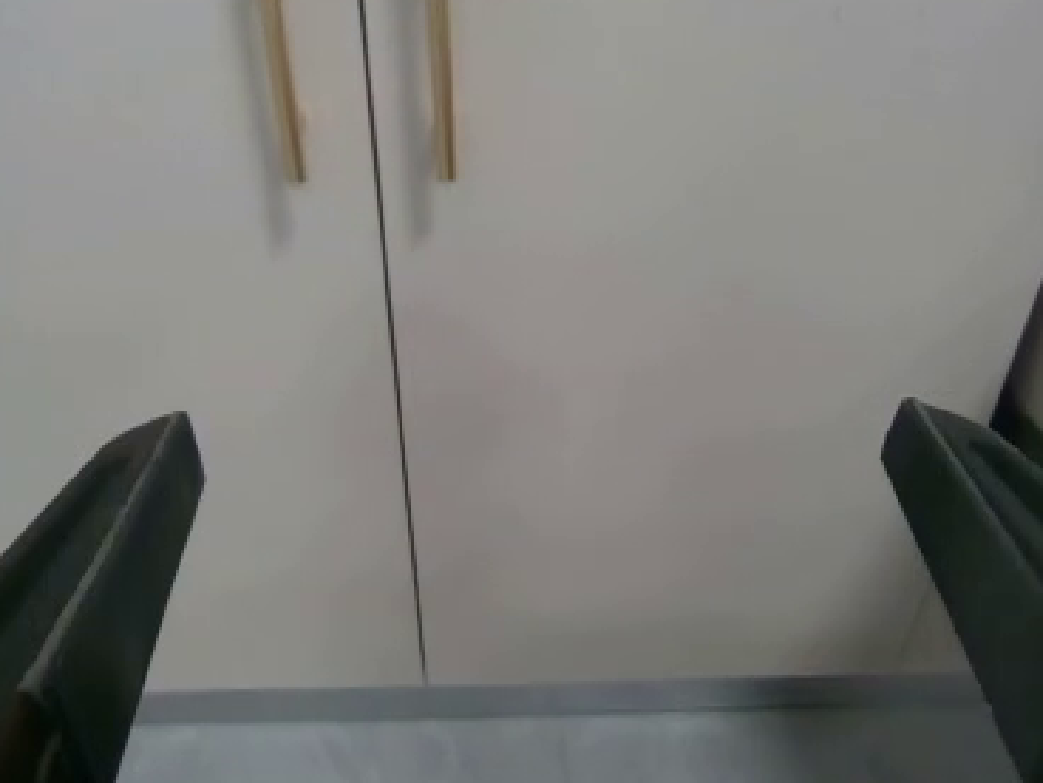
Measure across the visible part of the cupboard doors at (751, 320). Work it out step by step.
True size ≈ 40.1 cm
Opposite edges: (395, 320), (1021, 320)
Apparent size = 1021 − 395 = 626 px
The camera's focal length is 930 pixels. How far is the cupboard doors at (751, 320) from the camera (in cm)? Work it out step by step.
Depth = focal length × true size ÷ apparent size = 930 × 40.1 ÷ 626 = 59.6 cm
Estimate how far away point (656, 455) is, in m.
0.66
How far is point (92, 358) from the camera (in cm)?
59.6
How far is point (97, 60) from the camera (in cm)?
48.4
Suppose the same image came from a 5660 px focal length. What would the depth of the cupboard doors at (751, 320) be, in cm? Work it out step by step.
Depth = focal length × true size ÷ apparent size = 5660 × 40.1 ÷ 626 = 362.6 cm
